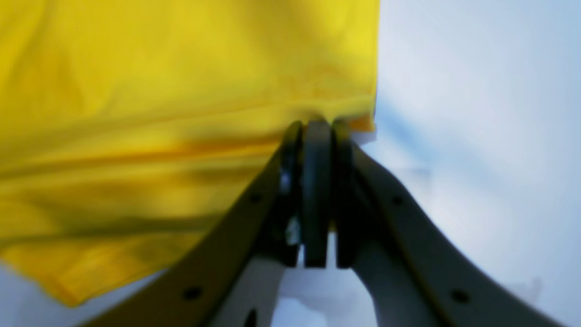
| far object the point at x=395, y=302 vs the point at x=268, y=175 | The point at x=268, y=175. |
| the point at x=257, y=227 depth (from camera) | 7.6 centimeters. |
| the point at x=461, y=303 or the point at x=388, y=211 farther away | The point at x=388, y=211. |
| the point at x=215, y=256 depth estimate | 6.9 centimeters. |
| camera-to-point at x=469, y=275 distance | 5.9 centimeters. |
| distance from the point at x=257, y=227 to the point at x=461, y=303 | 4.4 centimeters. |
